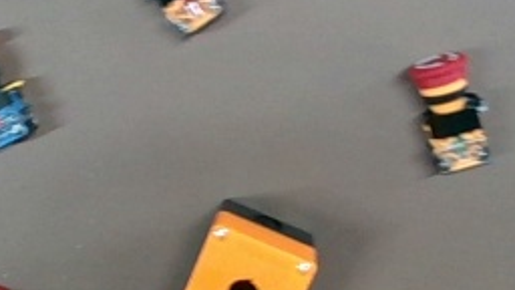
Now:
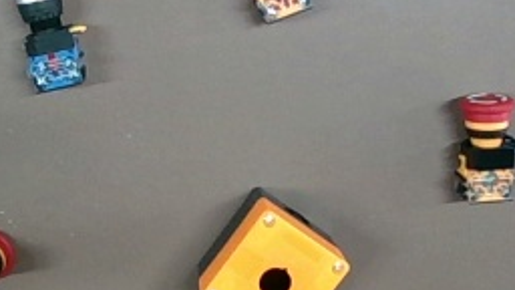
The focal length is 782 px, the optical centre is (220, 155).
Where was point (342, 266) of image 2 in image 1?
[309, 267]
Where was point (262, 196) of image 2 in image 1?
[224, 208]
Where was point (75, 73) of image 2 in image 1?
[20, 127]
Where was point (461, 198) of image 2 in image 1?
[438, 170]
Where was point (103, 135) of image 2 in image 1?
[67, 179]
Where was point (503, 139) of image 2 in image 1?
[466, 100]
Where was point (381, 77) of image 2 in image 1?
[323, 63]
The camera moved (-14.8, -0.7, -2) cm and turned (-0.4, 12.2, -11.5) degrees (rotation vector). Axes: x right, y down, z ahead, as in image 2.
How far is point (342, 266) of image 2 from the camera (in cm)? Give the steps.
Same point in image 1: (309, 267)
Lens distortion: small
Without the rotation = (309, 267) rotated by (0.4, -12.2, 11.5) degrees = (119, 260)
Shift in x = 119 - 342 = -223 px
Pixels from centre = 119 - 220 = -101 px
Depth = (focal length × move right - pixels from centre × move ahead) / shift = (782 × (-14.8) - (-101) × (-2)) / (-223) = (-11573.6 - 202) / (-223) = -11775.6 / (-223) = 52.8 cm
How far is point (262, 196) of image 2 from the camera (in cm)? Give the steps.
Same point in image 1: (224, 208)
Lens distortion: small
Without the rotation = (224, 208) rotated by (0.4, -12.2, 11.5) degrees = (46, 186)
Shift in x = 46 - 262 = -216 px
Pixels from centre = 46 - 220 = -174 px
Depth = (focal length × move right - pixels from centre × move ahead) / shift = (782 × (-14.8) - (-174) × (-2)) / (-216) = (-11573.6 - 348) / (-216) = -11921.6 / (-216) = 55.2 cm
